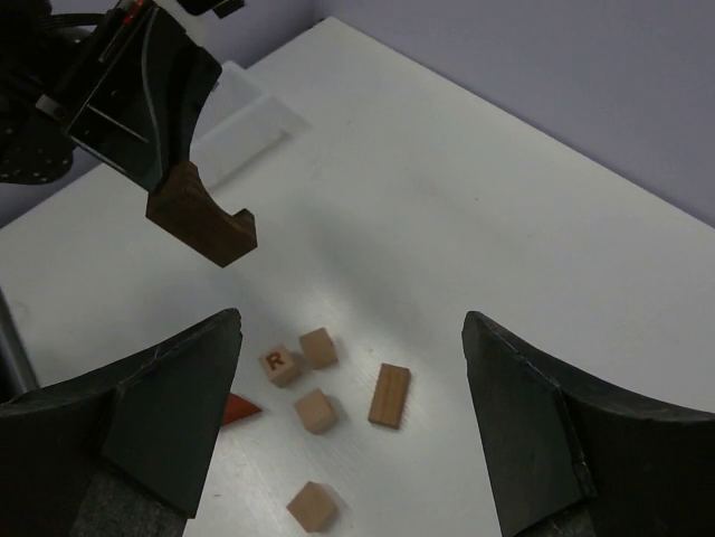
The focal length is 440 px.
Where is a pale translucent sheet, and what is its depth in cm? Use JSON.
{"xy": [251, 116], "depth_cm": 61.0}
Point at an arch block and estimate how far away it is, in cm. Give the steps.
Pixel: (200, 218)
Endpoints: (163, 184), (244, 254)
Size in the image = sqrt((244 - 163)^2 + (254 - 184)^2) = 107 px
Physical size: about 6.0 cm
Depth = focal length * physical size / size in the image = 440 * 6.0 / 107 = 24.7 cm
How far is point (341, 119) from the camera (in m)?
0.67
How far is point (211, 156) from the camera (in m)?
0.61
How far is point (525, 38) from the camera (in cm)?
52.7
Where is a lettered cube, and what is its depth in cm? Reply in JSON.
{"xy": [279, 363], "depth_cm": 45.7}
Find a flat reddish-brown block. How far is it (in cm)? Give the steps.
Pixel: (389, 394)
Endpoints: (382, 425), (397, 366)
Size in the image = sqrt((397 - 382)^2 + (425 - 366)^2) = 61 px
Physical size: about 6.0 cm
Depth = focal length * physical size / size in the image = 440 * 6.0 / 61 = 43.3 cm
